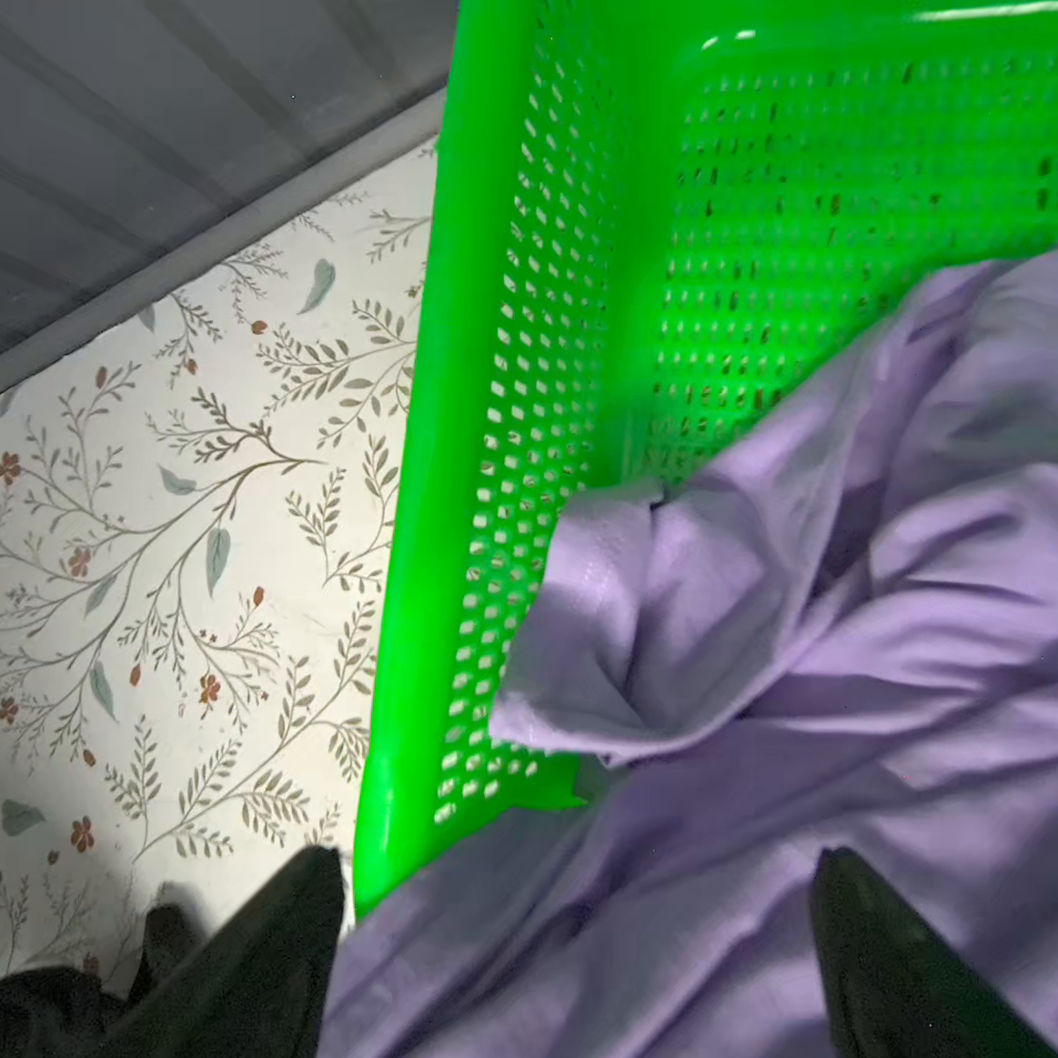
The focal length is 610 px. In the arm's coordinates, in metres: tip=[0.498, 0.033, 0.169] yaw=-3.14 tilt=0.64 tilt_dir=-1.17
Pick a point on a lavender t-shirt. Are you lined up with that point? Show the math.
Lavender t-shirt: at (916, 680)
Spot straight below the gripper: (655, 757)
Error right in the image ≈ 0.071 m
Error up in the image ≈ 0.020 m
Image right, in the arm's axes = (cos(yaw), sin(yaw)) = (cos(-3.14), sin(-3.14)) = (-1.000, -0.002)
Image up, in the arm's axes = (-sin(yaw), cos(yaw)) = (0.002, -1.000)
Move = error right · image right + error up · image up = 0.071 · (-1.000, -0.002) + 0.020 · (0.002, -1.000) = (-0.071, -0.020) m
Target = tip + move = (0.498, 0.033) + (-0.071, -0.020) = (0.427, 0.013) m
Length of the move = √((-0.071)² + (-0.020)²) = 0.074 m
Lined up (within 0.02 m)? 0.074 ≥ 0.02, so no
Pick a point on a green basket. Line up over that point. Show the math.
Green basket: at (493, 379)
Spot straight below the gripper: (655, 757)
Error right in the image ≈ -0.045 m
Error up in the image ≈ 0.102 m
Image right, in the arm's axes = (cos(yaw), sin(yaw)) = (cos(-3.14), sin(-3.14)) = (-1.000, -0.002)
Image up, in the arm's axes = (-sin(yaw), cos(yaw)) = (0.002, -1.000)
Move = error right · image right + error up · image up = -0.045 · (-1.000, -0.002) + 0.102 · (0.002, -1.000) = (0.045, -0.102) m
Target = tip + move = (0.498, 0.033) + (0.045, -0.102) = (0.543, -0.069) m
Length of the move = √(0.045² + (-0.102)²) = 0.111 m
Lined up before moving (within 0.02 m)? 0.111 ≥ 0.02, so no
